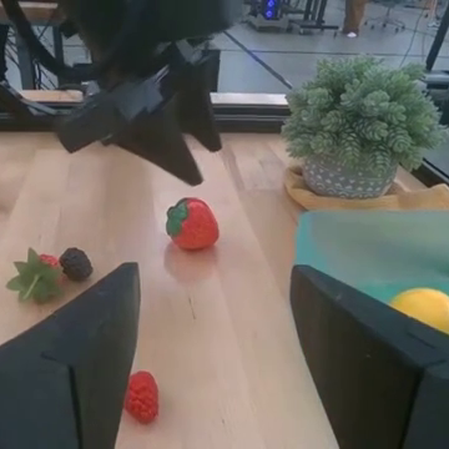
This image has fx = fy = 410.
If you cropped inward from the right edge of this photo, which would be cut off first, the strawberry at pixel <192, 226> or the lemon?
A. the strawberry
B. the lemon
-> B. the lemon
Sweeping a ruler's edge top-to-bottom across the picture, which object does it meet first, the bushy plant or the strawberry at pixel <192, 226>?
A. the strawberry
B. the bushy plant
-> B. the bushy plant
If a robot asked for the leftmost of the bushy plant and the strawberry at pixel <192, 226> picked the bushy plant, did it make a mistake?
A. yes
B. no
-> A. yes
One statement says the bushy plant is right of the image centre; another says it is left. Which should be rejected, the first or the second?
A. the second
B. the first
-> A. the second
